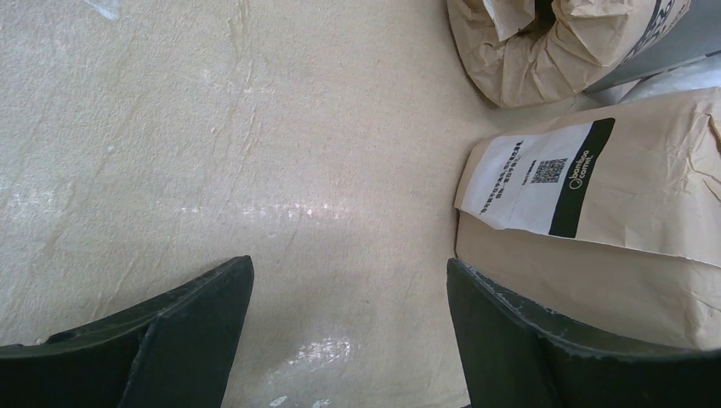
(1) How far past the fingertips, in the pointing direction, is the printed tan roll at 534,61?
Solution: 4.4 inches
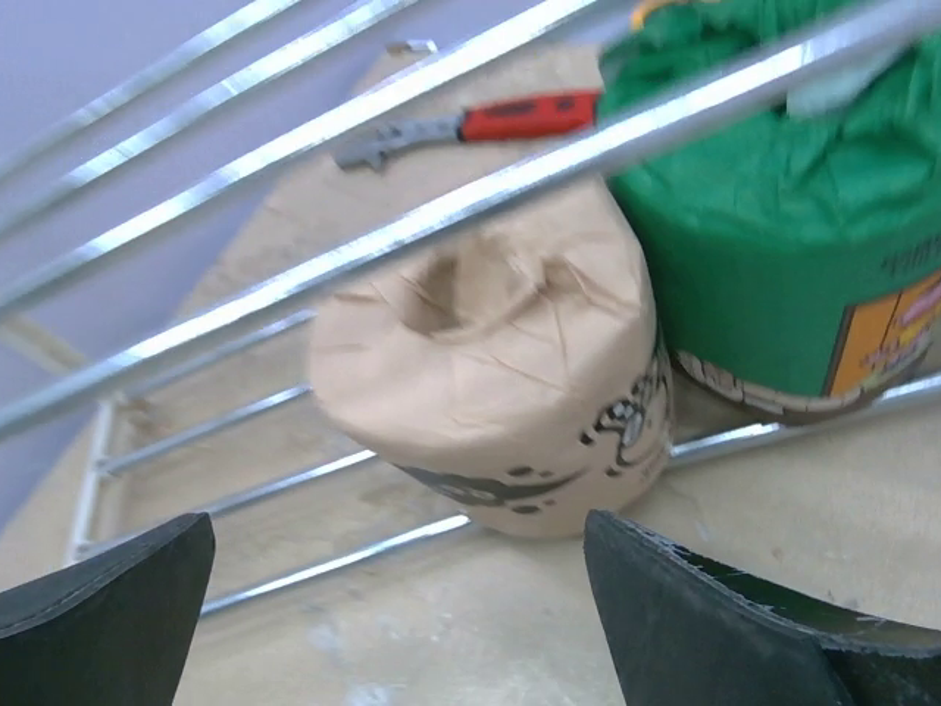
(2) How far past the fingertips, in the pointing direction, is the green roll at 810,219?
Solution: 2.0 inches
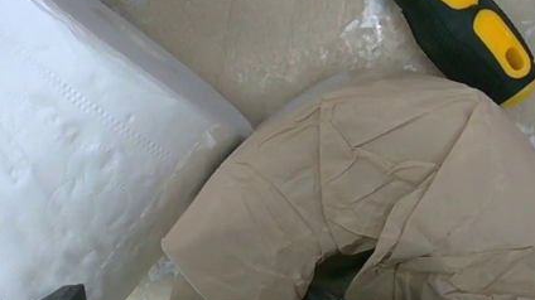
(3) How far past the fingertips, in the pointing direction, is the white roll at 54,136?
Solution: 1.3 inches
